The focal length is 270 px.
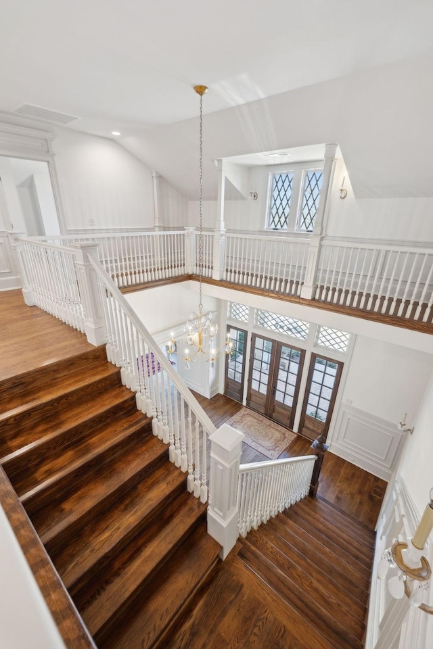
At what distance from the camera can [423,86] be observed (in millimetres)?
2688

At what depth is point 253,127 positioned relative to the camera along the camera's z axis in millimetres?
4004

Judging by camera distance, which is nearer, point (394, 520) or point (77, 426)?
point (77, 426)

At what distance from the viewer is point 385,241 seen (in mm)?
4609

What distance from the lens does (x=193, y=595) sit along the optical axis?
67.1 inches

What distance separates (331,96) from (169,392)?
3.73 meters

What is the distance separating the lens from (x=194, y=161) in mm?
5301

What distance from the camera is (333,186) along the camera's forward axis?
494 cm

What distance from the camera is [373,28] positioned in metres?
2.17

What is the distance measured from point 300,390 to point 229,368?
1.89m

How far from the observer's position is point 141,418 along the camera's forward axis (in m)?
2.35

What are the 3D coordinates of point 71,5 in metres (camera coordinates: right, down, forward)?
(-1.05, -2.31, 1.99)

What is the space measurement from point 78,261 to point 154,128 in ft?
12.0

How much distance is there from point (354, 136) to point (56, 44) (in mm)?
3399

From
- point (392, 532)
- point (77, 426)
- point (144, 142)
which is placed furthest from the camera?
point (144, 142)

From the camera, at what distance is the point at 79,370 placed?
2455 millimetres

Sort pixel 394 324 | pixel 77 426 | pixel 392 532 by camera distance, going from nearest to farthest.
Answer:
pixel 77 426
pixel 392 532
pixel 394 324

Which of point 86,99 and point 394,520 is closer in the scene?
point 394,520

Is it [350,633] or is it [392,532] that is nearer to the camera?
[350,633]

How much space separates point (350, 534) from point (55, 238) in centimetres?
529

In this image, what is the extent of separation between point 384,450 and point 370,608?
316 cm

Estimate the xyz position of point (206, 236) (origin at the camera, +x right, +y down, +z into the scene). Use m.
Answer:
(-0.20, -1.72, 5.35)

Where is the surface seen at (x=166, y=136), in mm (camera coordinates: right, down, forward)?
(-880, -3321, 4855)
